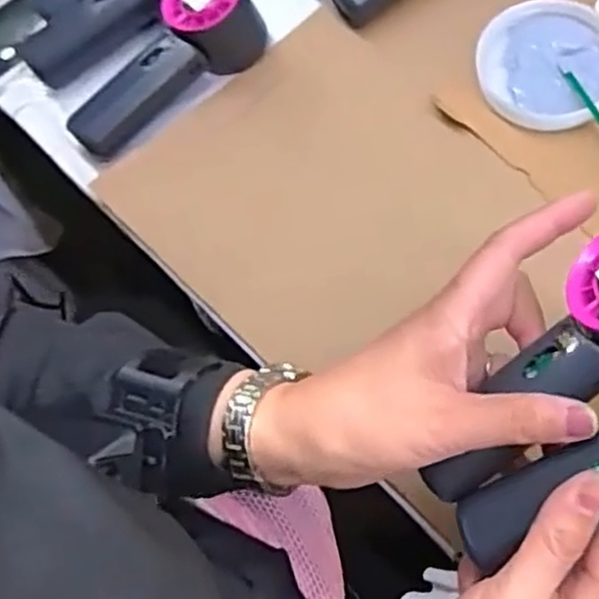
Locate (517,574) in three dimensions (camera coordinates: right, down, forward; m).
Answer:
(0.086, 0.109, 0.283)

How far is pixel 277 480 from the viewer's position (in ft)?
1.131

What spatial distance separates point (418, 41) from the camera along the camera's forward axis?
55.5 centimetres

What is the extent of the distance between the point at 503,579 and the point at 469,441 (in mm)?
57

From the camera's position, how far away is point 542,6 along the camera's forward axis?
53.0 cm

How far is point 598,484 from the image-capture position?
0.909 feet

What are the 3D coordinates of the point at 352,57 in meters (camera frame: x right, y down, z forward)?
(0.044, -0.175, 0.566)

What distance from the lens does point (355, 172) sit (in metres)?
0.545

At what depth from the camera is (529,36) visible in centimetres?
53.0

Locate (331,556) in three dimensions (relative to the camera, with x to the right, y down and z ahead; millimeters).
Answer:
(22, 156, 458)

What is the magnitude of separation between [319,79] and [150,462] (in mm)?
328

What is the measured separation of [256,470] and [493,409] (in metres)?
0.105

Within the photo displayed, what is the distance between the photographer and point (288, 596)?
38.7 cm

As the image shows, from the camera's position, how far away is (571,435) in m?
0.297

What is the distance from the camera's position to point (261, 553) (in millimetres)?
399
